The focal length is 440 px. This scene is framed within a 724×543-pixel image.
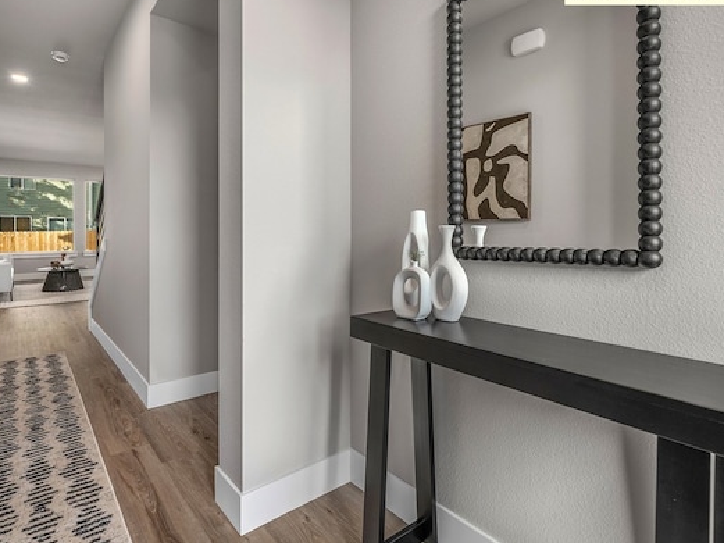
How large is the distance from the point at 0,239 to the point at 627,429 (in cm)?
1137

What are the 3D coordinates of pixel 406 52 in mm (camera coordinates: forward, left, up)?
(1585, -154, 783)

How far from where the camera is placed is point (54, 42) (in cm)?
345

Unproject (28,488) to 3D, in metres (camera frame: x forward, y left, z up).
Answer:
(1.72, 1.37, -0.89)

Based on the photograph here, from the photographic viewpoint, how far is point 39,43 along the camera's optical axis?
3472mm

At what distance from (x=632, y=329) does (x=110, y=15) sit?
3.76 metres

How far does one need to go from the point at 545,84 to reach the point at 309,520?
1.64 metres

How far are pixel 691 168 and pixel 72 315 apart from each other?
603cm

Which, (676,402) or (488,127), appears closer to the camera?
(676,402)

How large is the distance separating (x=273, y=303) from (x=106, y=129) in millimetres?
3251

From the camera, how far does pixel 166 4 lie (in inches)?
95.3

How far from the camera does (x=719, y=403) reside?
2.36 ft

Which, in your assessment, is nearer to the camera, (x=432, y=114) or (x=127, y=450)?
(x=432, y=114)

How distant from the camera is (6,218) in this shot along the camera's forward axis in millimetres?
8872

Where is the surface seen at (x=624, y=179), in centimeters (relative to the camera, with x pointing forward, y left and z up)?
(105, -60, 21)

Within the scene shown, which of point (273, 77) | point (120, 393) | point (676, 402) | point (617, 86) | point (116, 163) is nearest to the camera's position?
point (676, 402)

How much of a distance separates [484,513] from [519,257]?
805mm

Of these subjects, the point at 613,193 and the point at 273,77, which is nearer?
the point at 613,193

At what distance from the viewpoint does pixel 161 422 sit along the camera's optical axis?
240 cm

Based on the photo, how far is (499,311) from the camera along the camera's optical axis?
132 cm

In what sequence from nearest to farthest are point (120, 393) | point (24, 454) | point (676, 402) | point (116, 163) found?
point (676, 402)
point (24, 454)
point (120, 393)
point (116, 163)

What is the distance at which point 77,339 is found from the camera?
4119 millimetres

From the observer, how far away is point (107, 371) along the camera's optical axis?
3.24 meters
